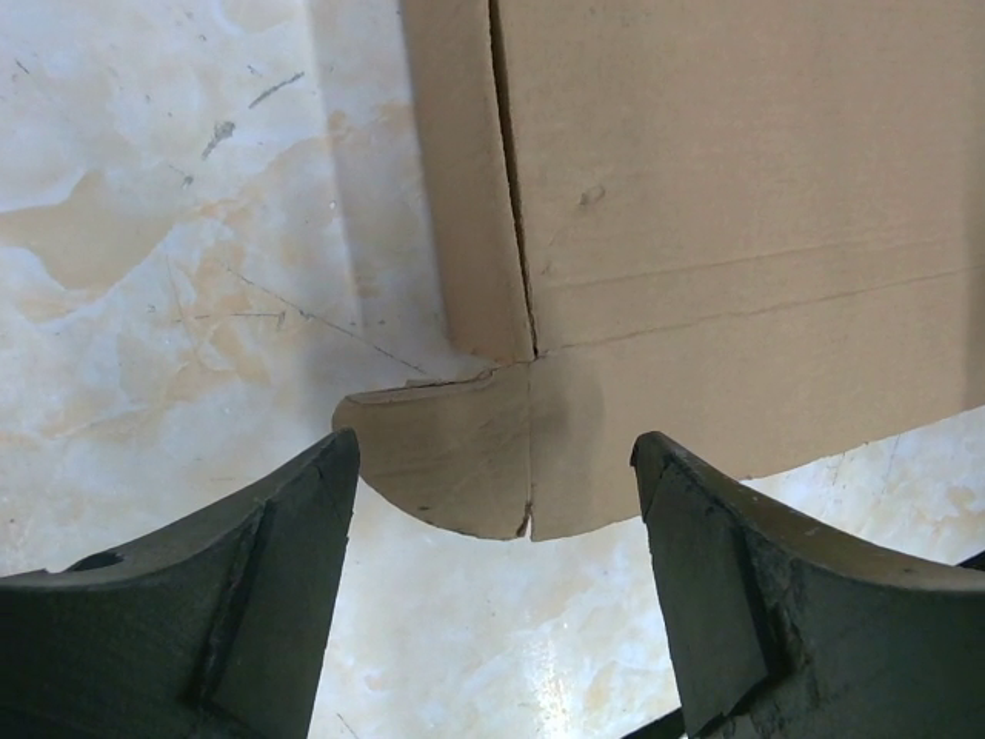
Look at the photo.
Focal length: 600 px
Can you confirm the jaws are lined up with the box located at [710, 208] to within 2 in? No.
